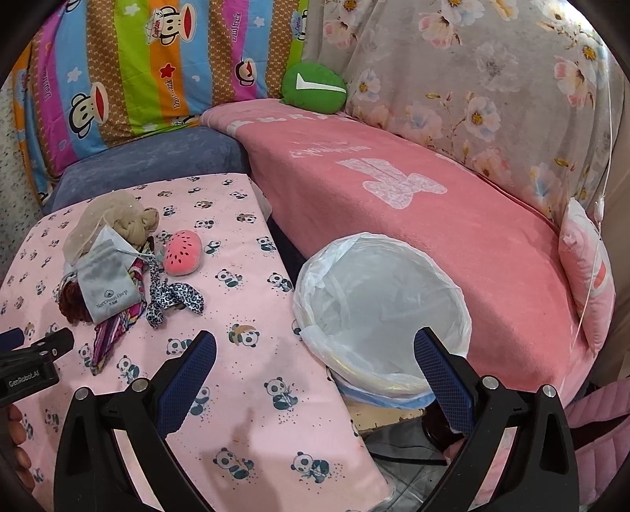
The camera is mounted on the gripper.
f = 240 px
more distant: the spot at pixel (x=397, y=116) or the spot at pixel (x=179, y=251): The spot at pixel (x=397, y=116)
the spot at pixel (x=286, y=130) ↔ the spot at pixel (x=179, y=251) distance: 60.0 cm
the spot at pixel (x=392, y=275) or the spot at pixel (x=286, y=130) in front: The spot at pixel (x=392, y=275)
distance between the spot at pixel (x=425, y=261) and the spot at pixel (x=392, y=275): 7.0 cm
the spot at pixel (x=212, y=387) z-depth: 20.9 cm
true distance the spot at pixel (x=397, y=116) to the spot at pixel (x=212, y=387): 119.3 cm
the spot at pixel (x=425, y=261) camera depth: 37.4 cm
